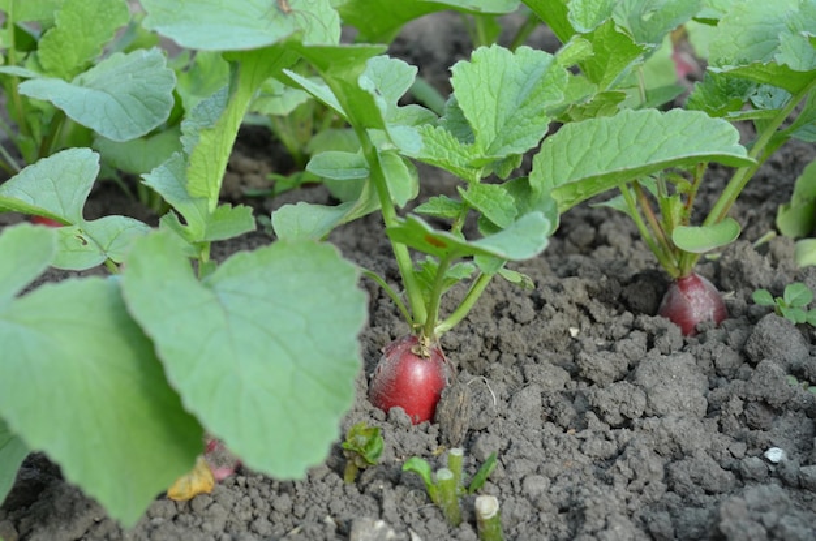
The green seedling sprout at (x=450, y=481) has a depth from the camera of 484mm.
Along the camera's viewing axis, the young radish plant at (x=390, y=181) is 494mm out.
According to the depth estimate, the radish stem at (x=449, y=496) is 486mm from the camera.
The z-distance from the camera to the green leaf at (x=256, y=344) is 430mm.
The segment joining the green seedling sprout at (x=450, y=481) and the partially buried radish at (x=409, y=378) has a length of 60mm.
